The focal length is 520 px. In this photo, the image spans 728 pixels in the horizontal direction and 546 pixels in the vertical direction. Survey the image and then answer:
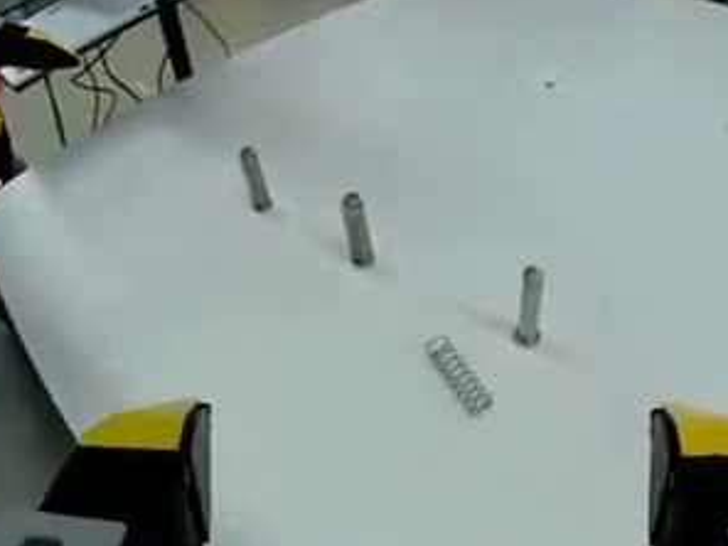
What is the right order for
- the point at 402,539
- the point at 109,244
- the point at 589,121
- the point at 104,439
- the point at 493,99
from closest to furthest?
1. the point at 104,439
2. the point at 402,539
3. the point at 109,244
4. the point at 589,121
5. the point at 493,99

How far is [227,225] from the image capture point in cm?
43.8

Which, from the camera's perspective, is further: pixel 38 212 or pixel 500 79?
pixel 500 79

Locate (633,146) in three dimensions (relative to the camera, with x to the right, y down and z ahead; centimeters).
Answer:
(25.8, -11.6, 44.1)

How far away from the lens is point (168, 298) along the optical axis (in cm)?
38.1

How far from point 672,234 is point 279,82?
51.9 centimetres

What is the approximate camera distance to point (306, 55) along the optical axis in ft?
2.38

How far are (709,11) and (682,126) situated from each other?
539 millimetres

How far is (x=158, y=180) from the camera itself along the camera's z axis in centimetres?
51.0

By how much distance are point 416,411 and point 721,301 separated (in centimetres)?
21.9

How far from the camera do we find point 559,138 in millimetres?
467

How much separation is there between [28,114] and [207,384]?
3.50m

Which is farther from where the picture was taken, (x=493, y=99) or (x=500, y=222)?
(x=493, y=99)

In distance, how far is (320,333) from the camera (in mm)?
339

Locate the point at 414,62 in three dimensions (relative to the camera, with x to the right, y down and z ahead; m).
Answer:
(0.064, -0.277, 0.647)

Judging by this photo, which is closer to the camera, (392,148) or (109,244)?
(109,244)

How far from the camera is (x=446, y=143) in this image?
0.48m

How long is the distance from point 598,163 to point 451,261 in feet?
0.60

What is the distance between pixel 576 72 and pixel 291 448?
21.50 inches

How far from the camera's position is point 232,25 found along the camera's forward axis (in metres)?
3.53

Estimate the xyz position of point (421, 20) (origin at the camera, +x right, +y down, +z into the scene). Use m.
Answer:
(0.090, -0.411, 0.777)

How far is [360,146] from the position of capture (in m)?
0.50

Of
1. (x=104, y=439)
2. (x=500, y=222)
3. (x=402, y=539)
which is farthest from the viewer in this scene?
(x=500, y=222)
